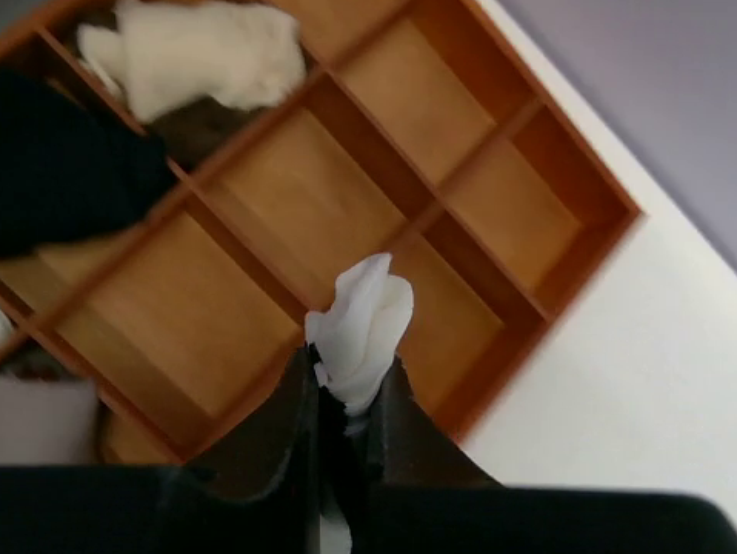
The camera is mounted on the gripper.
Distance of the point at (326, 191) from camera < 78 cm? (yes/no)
Yes.
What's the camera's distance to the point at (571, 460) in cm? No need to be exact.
36
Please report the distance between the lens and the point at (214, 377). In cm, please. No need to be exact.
29
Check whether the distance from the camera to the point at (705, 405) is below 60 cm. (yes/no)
Yes.
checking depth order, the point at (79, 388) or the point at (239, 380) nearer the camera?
point at (79, 388)
